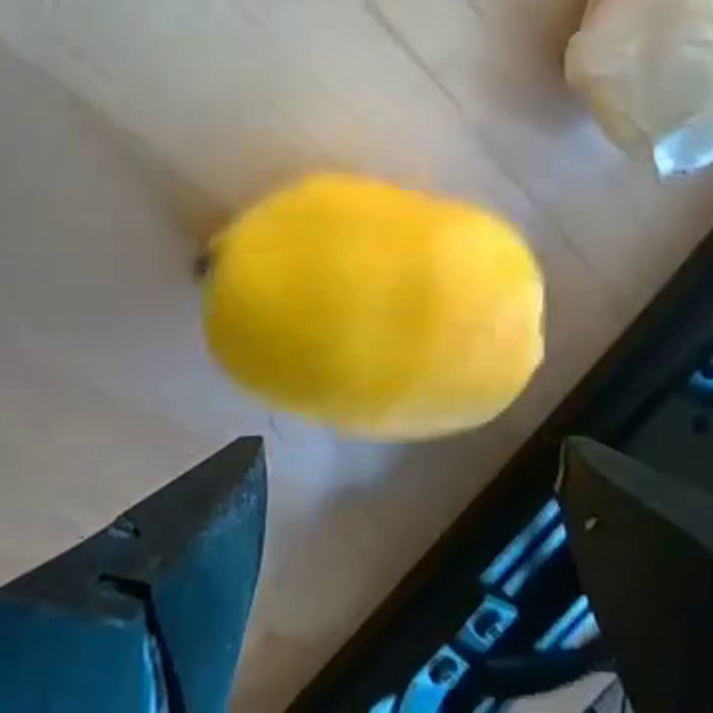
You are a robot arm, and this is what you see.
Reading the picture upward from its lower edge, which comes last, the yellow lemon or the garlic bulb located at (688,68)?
The garlic bulb.
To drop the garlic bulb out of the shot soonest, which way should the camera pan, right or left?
Left.
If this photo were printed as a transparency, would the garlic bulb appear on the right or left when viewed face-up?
Right.
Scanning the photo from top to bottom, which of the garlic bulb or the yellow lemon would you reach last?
The yellow lemon.
